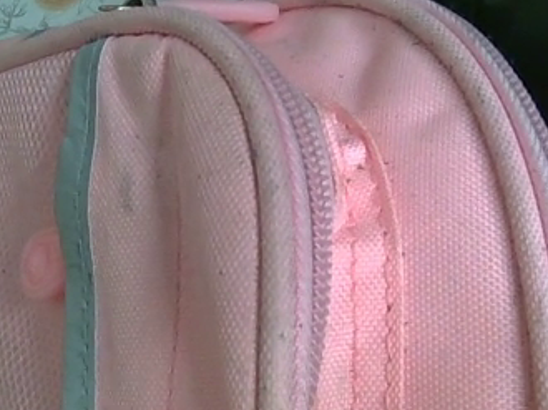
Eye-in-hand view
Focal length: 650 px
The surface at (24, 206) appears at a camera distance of 11.8 cm.
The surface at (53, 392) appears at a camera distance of 11.0 cm.
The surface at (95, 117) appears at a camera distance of 11.1 cm.
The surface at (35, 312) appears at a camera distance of 11.4 cm.
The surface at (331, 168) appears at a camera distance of 10.0 cm.
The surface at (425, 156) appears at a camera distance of 11.0 cm.
